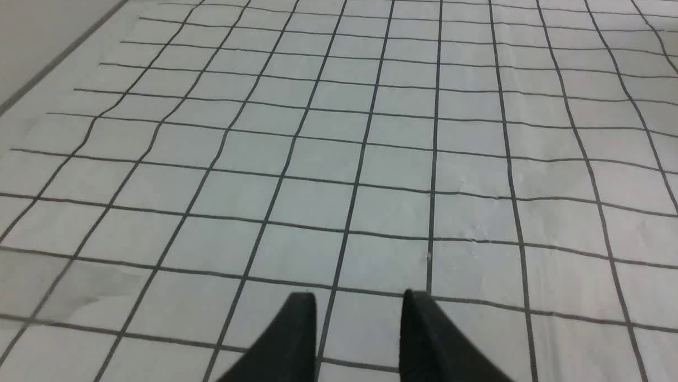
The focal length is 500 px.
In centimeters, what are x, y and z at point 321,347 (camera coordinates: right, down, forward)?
(-0.9, 7.9, 25.3)

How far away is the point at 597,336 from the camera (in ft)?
0.833

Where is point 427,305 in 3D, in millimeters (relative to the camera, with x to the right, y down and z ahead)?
(18, 24, 105)

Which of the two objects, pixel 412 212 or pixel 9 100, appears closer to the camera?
pixel 412 212

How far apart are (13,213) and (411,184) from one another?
257 mm

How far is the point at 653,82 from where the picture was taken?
416mm

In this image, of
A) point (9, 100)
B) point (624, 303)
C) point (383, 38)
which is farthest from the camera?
point (383, 38)

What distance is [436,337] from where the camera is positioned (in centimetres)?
9.3

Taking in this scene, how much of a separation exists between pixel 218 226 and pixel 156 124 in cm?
12.5

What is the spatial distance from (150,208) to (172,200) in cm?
1.5

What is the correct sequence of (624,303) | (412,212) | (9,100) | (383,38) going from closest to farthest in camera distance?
(624,303) < (412,212) < (9,100) < (383,38)

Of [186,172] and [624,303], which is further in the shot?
[186,172]

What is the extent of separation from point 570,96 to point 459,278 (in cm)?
21.0

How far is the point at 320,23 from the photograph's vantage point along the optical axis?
0.507 meters

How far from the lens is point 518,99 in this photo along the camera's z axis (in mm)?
403

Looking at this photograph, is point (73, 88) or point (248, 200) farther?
point (73, 88)

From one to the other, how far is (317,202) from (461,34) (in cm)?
25.7

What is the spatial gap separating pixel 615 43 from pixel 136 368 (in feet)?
1.542

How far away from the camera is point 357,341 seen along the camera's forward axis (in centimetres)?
25.6

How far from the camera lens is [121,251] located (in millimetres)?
301

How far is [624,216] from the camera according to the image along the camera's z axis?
0.309 metres

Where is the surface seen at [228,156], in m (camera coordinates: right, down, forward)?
(-0.079, -0.025, 0.363)

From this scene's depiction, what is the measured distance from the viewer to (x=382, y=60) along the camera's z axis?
452 millimetres
